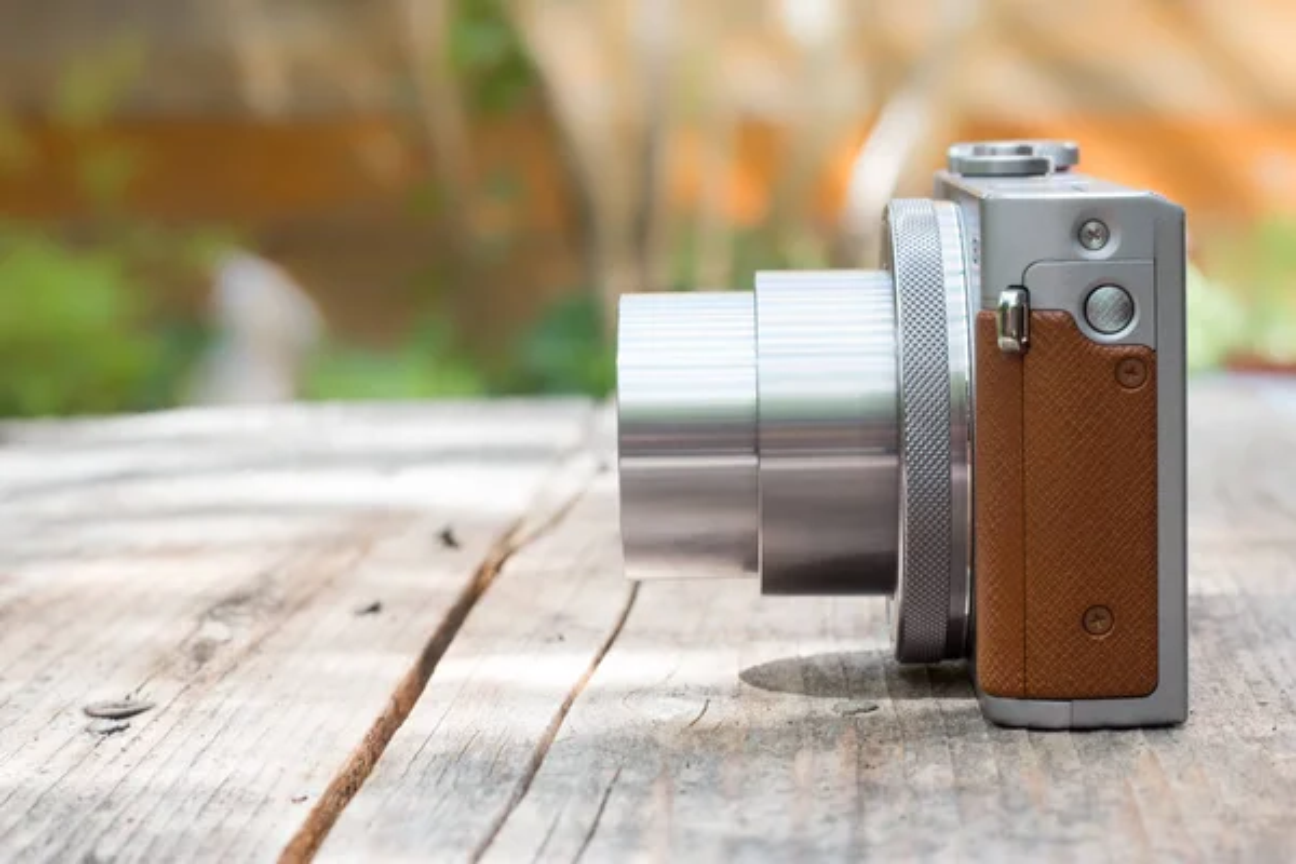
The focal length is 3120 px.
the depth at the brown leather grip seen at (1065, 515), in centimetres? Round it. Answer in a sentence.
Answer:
Relative to the camera, the brown leather grip seen at (1065, 515) sits at a depth of 40 cm.
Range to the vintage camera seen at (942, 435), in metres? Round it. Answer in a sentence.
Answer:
Relative to the camera, the vintage camera seen at (942, 435) sits at a depth of 0.41 m.
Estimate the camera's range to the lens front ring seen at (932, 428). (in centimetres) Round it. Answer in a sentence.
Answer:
The camera sees the lens front ring seen at (932, 428) at a depth of 41 cm.
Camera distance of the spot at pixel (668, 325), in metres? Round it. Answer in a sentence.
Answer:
From the lens, the spot at pixel (668, 325) is about 0.42 m away.
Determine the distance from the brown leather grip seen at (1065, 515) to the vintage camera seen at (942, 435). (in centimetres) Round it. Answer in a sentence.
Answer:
The distance separating the brown leather grip seen at (1065, 515) and the vintage camera seen at (942, 435) is roughly 2 cm.
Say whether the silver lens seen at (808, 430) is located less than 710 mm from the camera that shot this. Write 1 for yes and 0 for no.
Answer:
1
